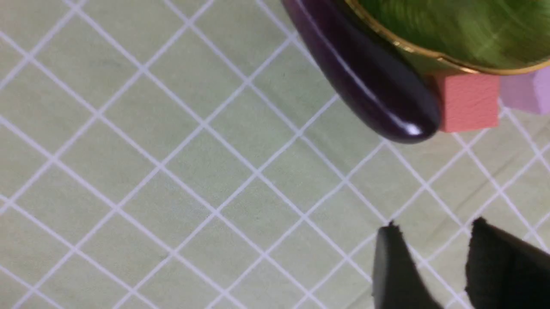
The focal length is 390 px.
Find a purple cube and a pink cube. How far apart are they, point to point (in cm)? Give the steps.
Purple cube: at (524, 94), depth: about 25.4 cm
Pink cube: at (468, 107), depth: about 24.0 cm
Difference in the image plane: about 4.5 cm
Depth difference = 25.4 - 24.0 = 1.4 cm
Distance = sqrt(difference in the image plane^2 + depth difference^2) = sqrt(4.5^2 + 1.4^2) = 4.7 cm
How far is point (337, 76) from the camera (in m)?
0.230
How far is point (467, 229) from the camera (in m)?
0.303
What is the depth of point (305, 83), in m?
0.255
